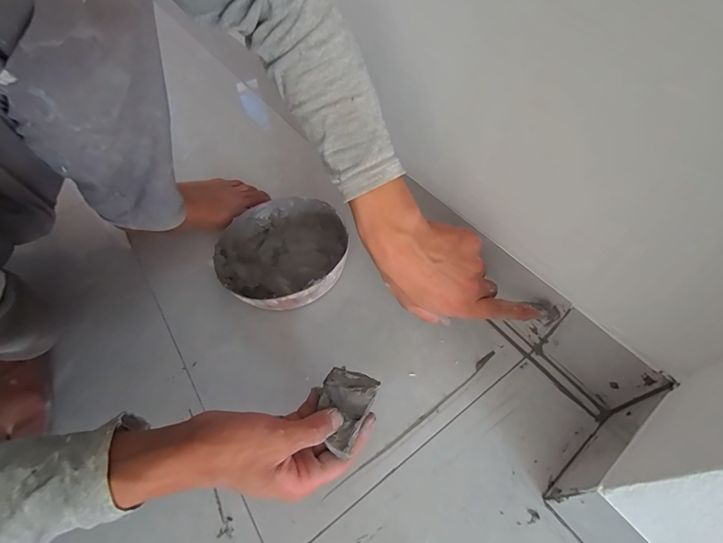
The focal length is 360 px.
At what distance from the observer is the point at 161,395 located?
399 millimetres

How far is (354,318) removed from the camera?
44.0 centimetres

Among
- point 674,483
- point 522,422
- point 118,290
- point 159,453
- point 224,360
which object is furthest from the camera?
point 118,290

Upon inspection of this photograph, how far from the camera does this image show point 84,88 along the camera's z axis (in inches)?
8.56

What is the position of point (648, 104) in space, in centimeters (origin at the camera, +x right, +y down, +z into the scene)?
(21.0, -12.2, 26.0)

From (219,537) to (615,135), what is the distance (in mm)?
489

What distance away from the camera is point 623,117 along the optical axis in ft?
0.92

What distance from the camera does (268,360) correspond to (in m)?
0.41

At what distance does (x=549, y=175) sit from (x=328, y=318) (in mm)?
290

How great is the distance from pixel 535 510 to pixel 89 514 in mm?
349

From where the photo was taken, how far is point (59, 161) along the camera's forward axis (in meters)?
0.28

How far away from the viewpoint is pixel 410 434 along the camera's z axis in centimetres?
35.9

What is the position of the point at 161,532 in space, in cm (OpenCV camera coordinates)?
(-18.1, 23.6, 32.2)

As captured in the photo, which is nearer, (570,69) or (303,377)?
(570,69)

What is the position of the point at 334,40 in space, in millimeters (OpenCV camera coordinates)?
(-21, -177, 274)

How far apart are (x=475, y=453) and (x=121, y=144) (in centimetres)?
41.7

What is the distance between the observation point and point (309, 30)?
26.7 cm

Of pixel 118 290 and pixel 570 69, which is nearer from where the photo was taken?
pixel 570 69

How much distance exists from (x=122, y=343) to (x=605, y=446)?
1.773 ft

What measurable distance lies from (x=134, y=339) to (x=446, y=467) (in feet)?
1.28

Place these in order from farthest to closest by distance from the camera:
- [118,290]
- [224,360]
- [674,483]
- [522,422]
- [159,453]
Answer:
[118,290], [224,360], [522,422], [159,453], [674,483]

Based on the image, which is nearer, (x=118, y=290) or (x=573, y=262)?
(x=573, y=262)

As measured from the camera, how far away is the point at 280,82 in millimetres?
297
